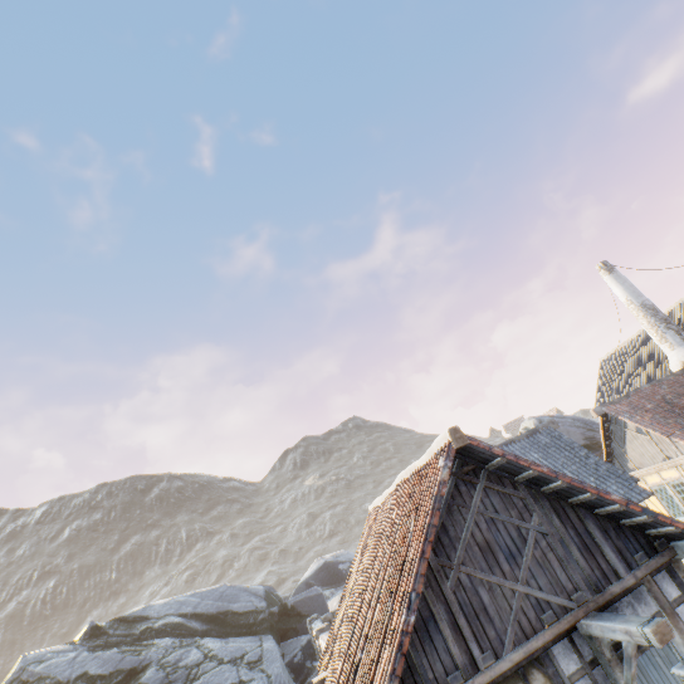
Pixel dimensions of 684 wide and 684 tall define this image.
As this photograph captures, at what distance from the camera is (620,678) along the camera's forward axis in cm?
562

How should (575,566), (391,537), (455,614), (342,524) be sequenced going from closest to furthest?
(455,614) → (575,566) → (391,537) → (342,524)

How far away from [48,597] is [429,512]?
305 feet

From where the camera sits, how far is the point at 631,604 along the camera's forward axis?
6371 millimetres

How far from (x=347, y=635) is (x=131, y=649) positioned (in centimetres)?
1627

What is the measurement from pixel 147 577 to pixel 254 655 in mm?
70405

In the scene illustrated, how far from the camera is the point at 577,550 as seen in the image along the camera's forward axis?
21.1ft

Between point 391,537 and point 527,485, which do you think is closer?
point 527,485

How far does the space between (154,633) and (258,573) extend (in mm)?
44589

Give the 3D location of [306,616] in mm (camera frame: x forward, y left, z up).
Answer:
(23070, 2010, -15450)

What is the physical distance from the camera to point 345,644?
331 inches

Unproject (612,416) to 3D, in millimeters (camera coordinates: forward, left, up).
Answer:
(16869, -11325, -3131)

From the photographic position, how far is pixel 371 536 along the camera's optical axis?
1062cm

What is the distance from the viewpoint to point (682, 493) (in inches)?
596

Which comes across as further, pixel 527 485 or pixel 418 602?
pixel 527 485

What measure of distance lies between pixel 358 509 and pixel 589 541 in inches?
2928

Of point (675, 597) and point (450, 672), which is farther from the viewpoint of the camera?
point (675, 597)

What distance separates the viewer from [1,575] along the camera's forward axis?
7619cm

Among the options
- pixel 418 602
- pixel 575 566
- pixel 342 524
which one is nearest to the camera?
pixel 418 602

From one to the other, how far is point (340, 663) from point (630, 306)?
20.7 metres

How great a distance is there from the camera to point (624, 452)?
16924 mm

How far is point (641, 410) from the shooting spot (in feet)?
53.5

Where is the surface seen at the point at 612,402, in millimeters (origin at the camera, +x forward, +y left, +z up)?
(16993, -11420, -2574)
